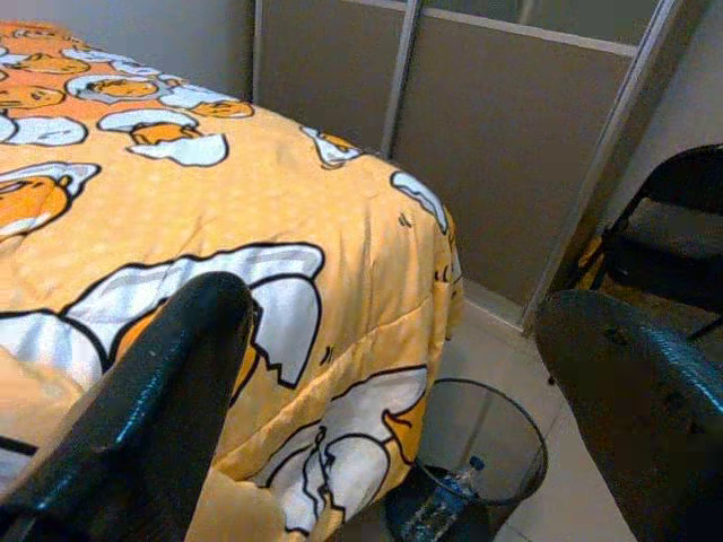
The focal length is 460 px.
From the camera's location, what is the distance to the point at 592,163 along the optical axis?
1.130 metres

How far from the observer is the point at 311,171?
24.68 inches

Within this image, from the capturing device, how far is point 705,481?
62 mm

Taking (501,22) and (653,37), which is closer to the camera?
(653,37)

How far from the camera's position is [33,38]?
3.492ft

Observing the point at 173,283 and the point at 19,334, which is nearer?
the point at 19,334

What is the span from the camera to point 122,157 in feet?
1.849

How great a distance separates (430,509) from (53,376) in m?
0.711

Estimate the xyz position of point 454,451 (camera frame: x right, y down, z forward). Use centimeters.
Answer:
(18.3, 35.4, 88.4)

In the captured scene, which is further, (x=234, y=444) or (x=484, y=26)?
(x=484, y=26)

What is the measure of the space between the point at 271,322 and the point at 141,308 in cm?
11.7

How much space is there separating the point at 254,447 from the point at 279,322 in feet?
0.397

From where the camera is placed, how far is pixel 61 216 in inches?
17.21

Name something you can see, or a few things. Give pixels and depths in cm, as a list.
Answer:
- wastebasket (480, 435): 86.3 cm

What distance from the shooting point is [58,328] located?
340 mm

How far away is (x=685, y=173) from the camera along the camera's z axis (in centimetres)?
95.0

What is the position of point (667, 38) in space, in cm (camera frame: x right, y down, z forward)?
(68.4, -51.1, 101.4)
